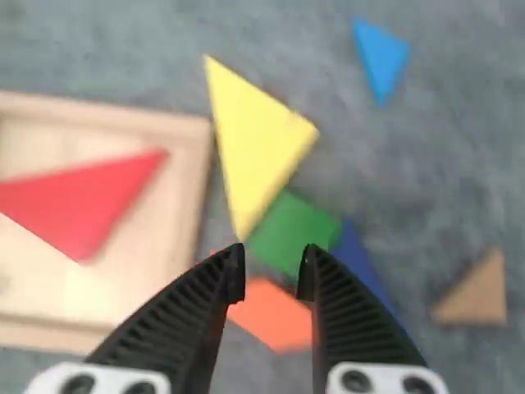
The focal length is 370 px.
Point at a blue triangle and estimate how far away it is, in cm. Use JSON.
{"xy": [381, 57], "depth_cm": 19.3}
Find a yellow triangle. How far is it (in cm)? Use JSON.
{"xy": [253, 144], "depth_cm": 18.7}
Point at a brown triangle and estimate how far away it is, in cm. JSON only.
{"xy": [476, 295], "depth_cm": 18.4}
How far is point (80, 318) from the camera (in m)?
0.18
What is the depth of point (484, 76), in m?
0.20
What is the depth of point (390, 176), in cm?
19.3
